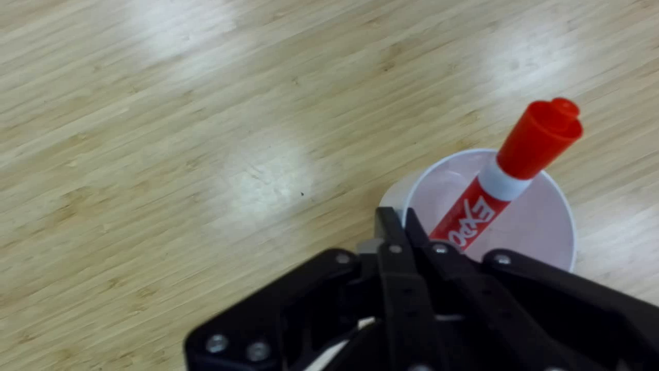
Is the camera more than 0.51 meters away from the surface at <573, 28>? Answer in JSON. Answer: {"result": false}
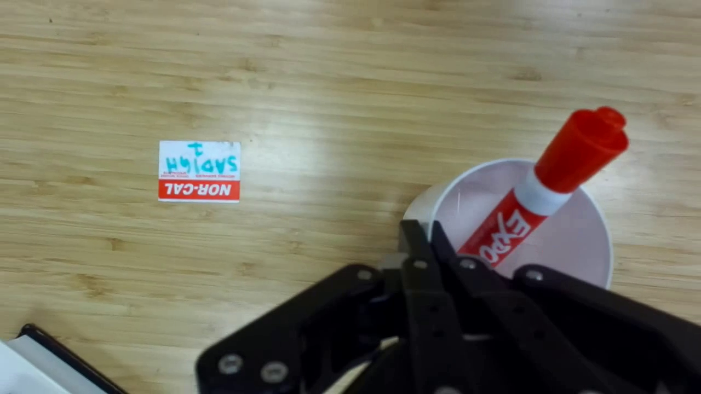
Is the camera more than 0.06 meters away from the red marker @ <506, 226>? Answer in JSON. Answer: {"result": true}
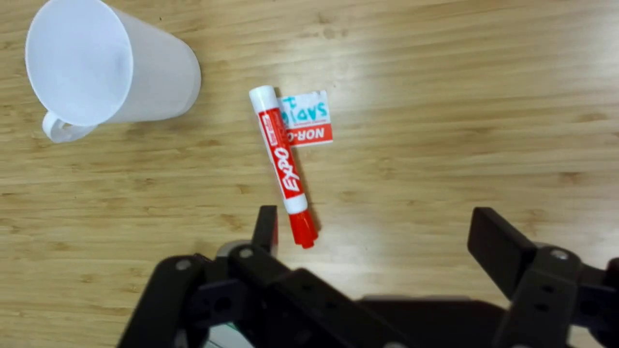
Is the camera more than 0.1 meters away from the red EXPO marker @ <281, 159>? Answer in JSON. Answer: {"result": true}
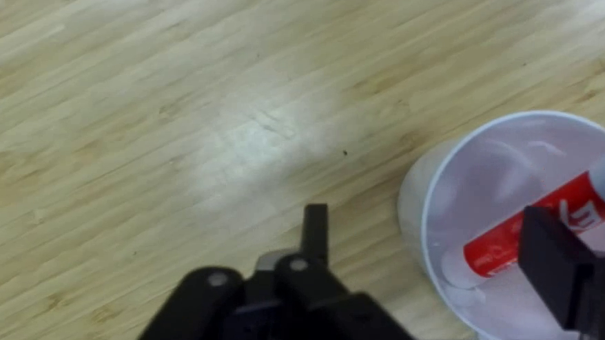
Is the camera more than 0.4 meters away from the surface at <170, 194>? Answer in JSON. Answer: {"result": false}
